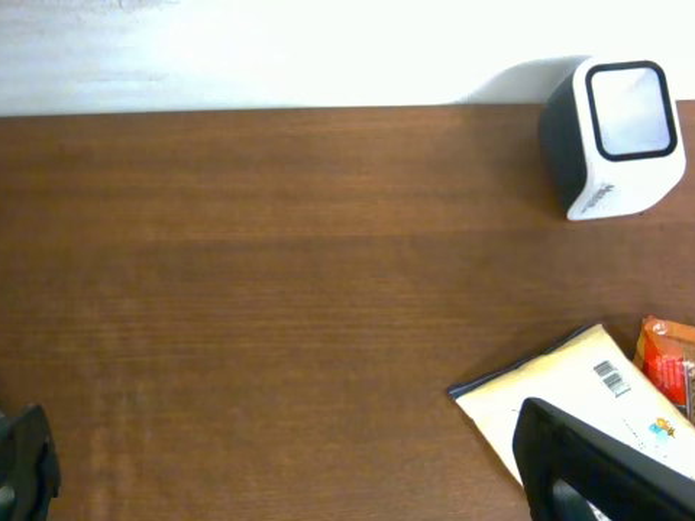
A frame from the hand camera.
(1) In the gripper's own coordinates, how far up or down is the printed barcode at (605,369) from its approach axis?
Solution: down by 6.1in
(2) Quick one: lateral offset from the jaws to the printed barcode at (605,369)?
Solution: right by 9.4in
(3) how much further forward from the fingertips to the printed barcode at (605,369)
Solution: 8.2in
